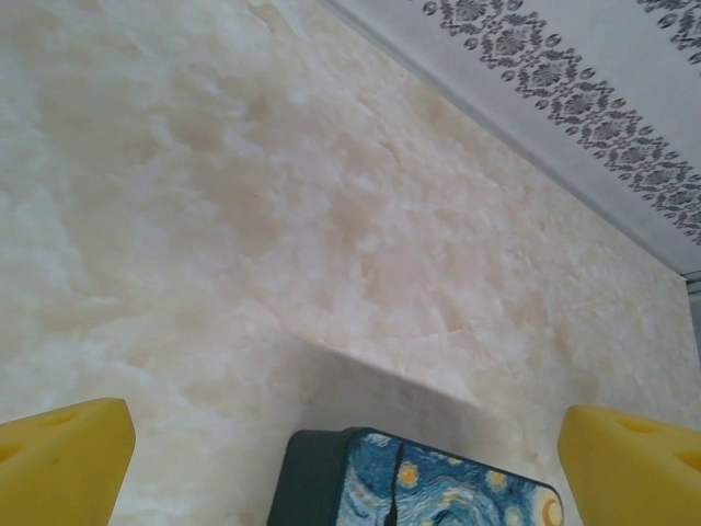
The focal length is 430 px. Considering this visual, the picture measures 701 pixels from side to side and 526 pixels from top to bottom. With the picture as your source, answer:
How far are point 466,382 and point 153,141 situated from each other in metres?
0.307

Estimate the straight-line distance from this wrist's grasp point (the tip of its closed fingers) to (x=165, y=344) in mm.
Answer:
190

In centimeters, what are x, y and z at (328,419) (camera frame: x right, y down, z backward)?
(-1.0, 10.3, -29.2)

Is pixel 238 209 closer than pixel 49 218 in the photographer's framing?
No

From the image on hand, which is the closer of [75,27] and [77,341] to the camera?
[77,341]

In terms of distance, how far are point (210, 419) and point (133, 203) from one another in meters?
0.140

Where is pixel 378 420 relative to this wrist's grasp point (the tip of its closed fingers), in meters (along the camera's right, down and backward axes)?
(0.025, 0.077, -0.219)

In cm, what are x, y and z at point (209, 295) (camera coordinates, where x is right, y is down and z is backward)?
(-8.5, 1.8, -27.4)

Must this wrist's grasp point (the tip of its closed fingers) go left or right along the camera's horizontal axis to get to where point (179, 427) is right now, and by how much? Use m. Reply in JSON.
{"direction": "left", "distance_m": 0.094}

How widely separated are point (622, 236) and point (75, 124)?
0.673 meters

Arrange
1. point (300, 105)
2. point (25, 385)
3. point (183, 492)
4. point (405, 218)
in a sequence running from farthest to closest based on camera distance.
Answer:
point (405, 218)
point (300, 105)
point (183, 492)
point (25, 385)

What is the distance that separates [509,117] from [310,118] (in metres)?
0.287

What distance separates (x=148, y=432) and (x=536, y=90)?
20.16 inches

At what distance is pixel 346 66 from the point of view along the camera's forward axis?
406mm

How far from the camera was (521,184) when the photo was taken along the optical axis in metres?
0.510

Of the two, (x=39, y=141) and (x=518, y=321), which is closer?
(x=39, y=141)

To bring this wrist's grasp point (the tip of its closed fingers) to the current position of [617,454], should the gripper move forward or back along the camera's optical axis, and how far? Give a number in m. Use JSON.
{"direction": "back", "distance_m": 0.017}

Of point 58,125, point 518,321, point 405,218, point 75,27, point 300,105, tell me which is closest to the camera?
point 58,125

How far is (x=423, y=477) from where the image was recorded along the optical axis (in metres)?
0.229

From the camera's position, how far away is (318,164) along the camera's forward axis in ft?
1.157

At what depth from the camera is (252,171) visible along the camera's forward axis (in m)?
0.317

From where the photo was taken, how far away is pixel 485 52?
465mm

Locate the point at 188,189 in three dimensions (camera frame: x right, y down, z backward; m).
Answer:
(-0.103, -0.052, -0.287)

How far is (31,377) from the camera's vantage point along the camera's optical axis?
0.700ft

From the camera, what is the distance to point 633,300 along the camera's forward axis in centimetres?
57.9

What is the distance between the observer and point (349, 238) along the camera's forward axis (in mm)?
348

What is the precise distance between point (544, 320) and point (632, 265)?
0.255 meters
